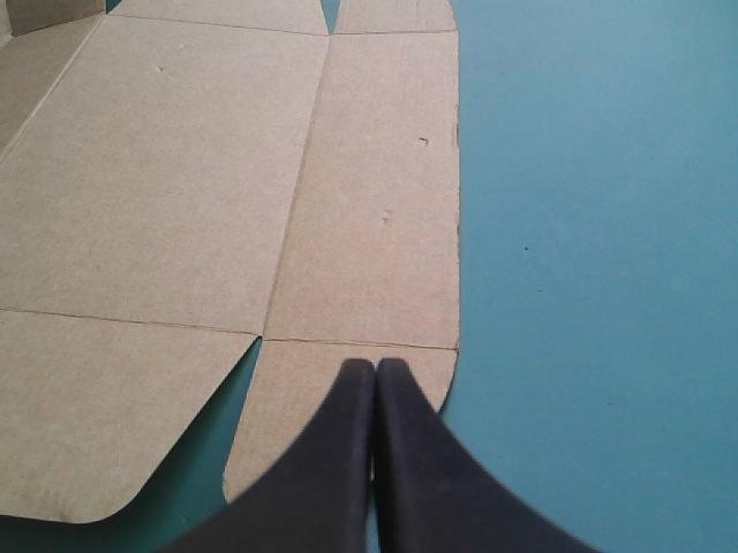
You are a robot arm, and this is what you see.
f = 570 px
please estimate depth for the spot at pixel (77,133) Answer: 38.1 centimetres
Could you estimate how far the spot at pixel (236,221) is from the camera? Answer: 32.6 centimetres
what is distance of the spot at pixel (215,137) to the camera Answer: 37.3 centimetres
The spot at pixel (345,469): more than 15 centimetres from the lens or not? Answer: nope
